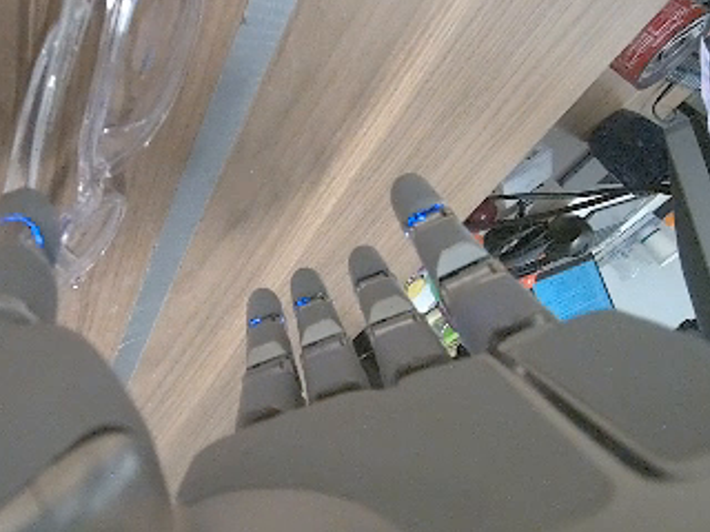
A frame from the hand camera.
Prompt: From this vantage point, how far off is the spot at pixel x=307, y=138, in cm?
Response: 22.5 cm

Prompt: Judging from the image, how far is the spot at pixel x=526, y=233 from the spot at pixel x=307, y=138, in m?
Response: 0.902 m

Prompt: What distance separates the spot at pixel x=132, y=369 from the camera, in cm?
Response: 29.0 cm

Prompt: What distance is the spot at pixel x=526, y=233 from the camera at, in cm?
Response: 106.4 cm

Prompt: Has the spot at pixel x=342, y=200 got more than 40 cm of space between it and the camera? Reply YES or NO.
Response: NO

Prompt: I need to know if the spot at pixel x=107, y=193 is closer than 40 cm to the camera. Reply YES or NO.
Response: YES

